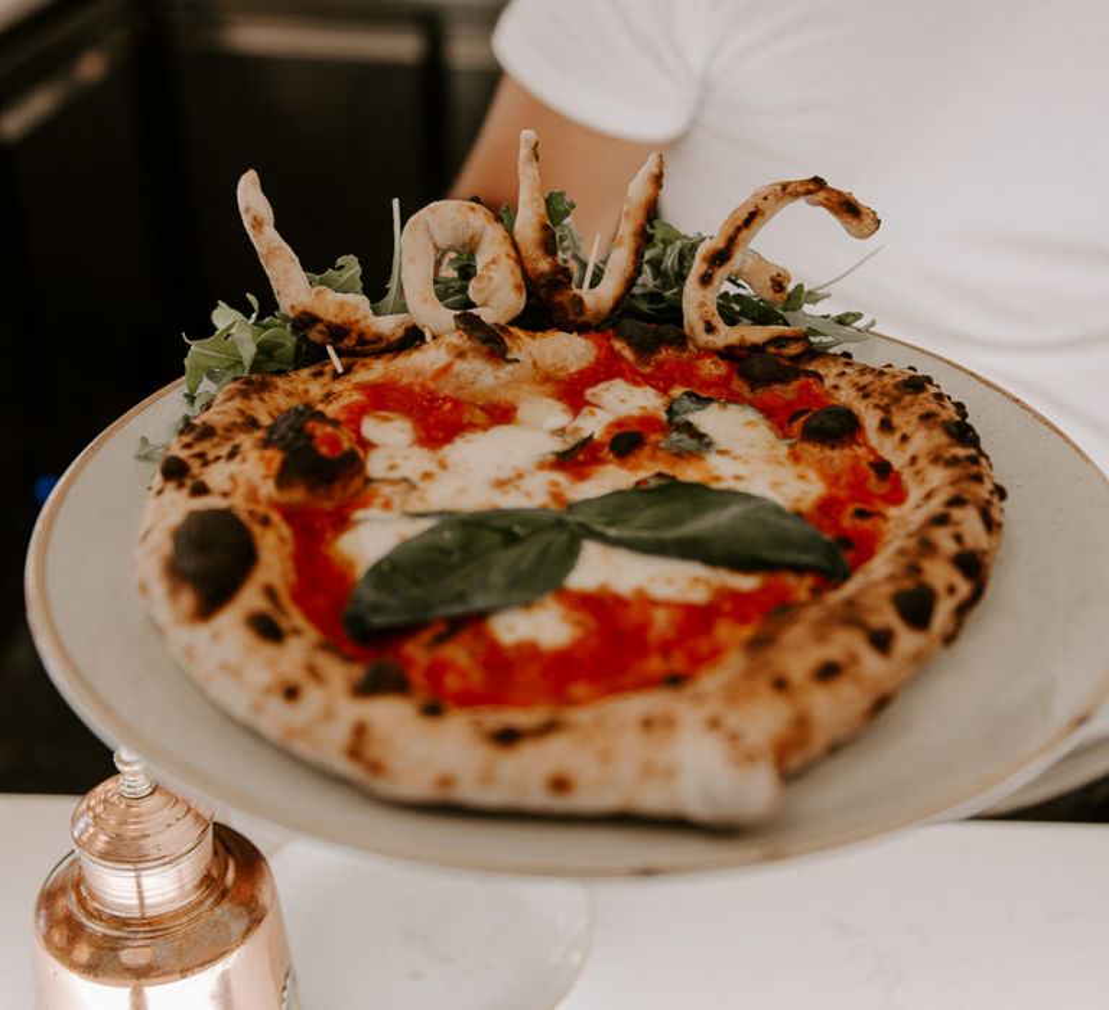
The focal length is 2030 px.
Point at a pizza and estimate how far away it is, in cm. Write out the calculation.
Position in the image: (563, 530)
Edges: (145, 530), (997, 530)
Size in the image = 997 - 145 = 852 px
Actual size: about 29.3 cm
Depth = focal length * actual size / size in the image = 2030 * 29.3 / 852 = 69.8 cm
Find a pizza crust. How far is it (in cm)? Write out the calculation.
Position in the image: (571, 743)
Edges: (143, 599), (958, 622)
Size in the image = sqrt((958 - 143)^2 + (622 - 599)^2) = 815 px
Actual size: about 26.0 cm
Depth = focal length * actual size / size in the image = 2030 * 26.0 / 815 = 64.8 cm
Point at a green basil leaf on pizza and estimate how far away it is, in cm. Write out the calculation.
Position in the image: (708, 527)
Edges: (569, 507), (841, 553)
Size in the image = sqrt((841 - 569)^2 + (553 - 507)^2) = 276 px
Actual size: about 9.4 cm
Depth = focal length * actual size / size in the image = 2030 * 9.4 / 276 = 69.1 cm
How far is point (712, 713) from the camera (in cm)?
62.0
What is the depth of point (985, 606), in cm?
69.5
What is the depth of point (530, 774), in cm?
60.5
